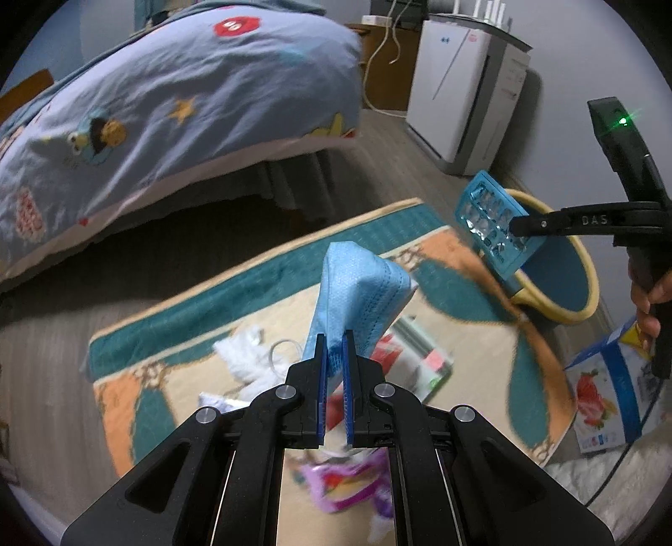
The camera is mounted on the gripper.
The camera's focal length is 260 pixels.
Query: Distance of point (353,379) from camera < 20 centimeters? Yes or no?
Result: Yes.
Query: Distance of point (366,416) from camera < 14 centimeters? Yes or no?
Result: Yes.
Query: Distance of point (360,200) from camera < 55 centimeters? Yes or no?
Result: No.
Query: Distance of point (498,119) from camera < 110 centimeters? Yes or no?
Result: Yes.
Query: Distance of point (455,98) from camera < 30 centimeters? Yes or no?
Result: No.
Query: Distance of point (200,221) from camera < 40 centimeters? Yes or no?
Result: No.
